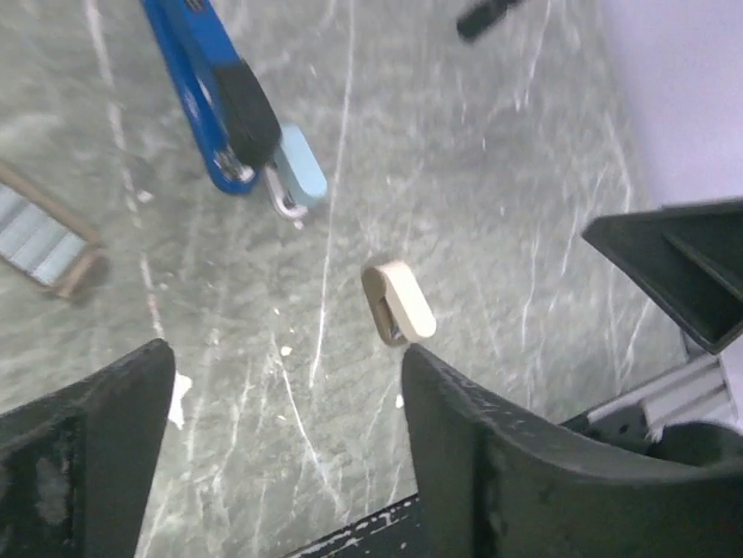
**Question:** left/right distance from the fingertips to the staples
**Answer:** Left: 6.4 inches.

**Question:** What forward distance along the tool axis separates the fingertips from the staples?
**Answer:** About 5.2 inches.

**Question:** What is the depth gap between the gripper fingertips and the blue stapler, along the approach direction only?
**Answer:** About 8.9 inches.

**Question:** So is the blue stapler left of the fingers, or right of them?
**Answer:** Left.

